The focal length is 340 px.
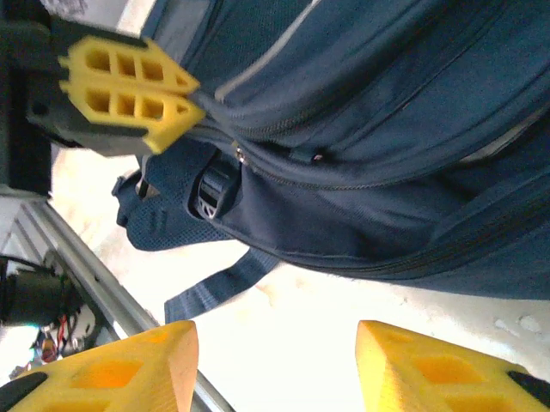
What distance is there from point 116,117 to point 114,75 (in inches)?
0.78

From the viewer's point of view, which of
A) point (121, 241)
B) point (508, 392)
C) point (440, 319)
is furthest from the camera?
point (121, 241)

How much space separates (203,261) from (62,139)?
0.16 m

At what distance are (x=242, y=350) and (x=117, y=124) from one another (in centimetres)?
18.1

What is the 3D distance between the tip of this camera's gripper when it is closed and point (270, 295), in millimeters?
160

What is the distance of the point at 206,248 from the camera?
11.96 inches

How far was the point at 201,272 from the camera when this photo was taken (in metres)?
0.30

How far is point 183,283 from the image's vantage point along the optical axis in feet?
1.02

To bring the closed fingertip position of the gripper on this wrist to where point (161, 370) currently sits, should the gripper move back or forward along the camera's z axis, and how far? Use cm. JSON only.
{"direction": "back", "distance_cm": 2.7}

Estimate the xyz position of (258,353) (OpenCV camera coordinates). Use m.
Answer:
(-0.012, 0.104, 0.244)

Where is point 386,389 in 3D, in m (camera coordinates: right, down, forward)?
(0.024, 0.038, 0.072)

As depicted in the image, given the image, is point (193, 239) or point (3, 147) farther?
point (193, 239)

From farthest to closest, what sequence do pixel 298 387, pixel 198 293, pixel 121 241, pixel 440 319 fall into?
pixel 121 241, pixel 198 293, pixel 298 387, pixel 440 319

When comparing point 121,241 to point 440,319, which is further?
point 121,241

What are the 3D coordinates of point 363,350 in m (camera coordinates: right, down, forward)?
(0.023, 0.037, 0.087)

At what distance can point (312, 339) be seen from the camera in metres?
0.22

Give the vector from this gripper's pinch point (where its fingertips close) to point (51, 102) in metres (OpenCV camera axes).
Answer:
(-0.099, -0.082, 0.053)

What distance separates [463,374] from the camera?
0.07 m

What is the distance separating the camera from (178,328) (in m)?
0.08

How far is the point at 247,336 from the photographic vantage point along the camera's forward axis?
9.99 inches

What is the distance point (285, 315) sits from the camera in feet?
0.78

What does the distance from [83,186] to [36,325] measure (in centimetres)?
19.9

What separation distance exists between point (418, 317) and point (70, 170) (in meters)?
0.56

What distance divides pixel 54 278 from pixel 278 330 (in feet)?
1.07

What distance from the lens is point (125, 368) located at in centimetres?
7.1

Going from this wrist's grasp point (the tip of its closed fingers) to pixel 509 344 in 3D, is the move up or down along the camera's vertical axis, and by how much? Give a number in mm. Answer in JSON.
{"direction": "down", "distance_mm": 30}
